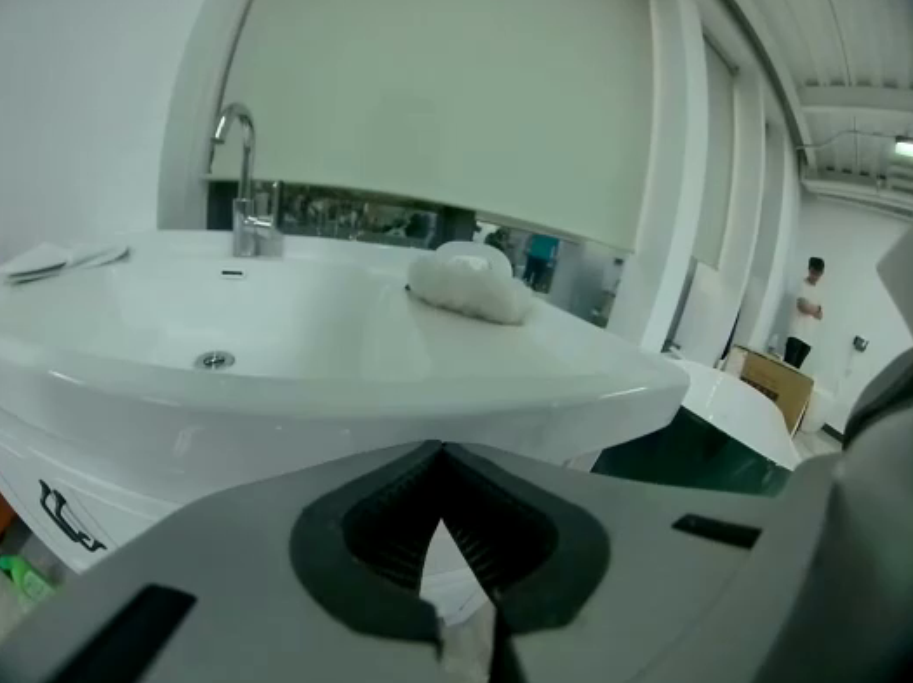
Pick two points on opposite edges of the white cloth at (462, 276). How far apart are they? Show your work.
Real span ≈ 16.3 cm
Opposite edges: (411, 262), (530, 295)
Span in pixels = √((530 - 411)² + (295 - 262)²) = 123 px
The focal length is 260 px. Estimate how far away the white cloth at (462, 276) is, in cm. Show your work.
Distance = focal length · real span / span in pixels = 260 · 16.3 / 123 = 34.5 cm
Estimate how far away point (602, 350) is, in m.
0.236
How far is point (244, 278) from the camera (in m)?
0.390
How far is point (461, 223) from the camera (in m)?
0.798
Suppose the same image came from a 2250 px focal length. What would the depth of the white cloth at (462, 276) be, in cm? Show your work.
Distance = focal length · real span / span in pixels = 2250 · 16.3 / 123 = 298.2 cm
